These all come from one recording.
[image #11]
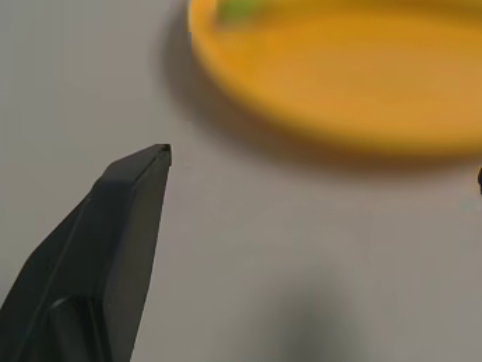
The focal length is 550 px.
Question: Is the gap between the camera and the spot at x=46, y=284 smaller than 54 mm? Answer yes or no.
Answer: no

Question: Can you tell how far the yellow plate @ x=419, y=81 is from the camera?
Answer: about 234 mm

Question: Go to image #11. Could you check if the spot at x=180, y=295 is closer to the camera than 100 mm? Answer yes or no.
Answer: no

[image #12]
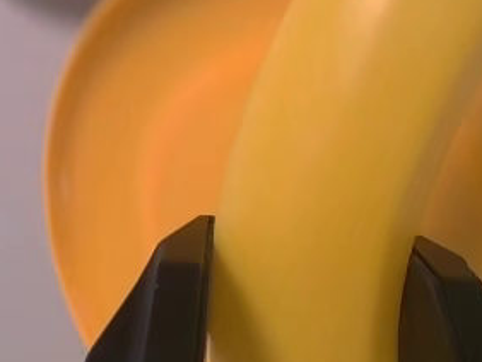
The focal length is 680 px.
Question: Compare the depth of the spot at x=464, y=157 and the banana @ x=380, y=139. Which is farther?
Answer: the spot at x=464, y=157

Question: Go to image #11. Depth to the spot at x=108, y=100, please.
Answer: about 250 mm

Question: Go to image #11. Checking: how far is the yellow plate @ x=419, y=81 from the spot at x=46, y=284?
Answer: about 193 mm

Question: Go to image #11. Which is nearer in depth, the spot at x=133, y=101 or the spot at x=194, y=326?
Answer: the spot at x=194, y=326

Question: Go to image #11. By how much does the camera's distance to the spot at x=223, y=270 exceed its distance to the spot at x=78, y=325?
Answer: about 104 mm

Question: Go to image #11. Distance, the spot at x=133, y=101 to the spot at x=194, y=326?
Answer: about 113 mm

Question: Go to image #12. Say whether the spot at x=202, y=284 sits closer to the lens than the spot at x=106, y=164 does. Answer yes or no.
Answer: yes

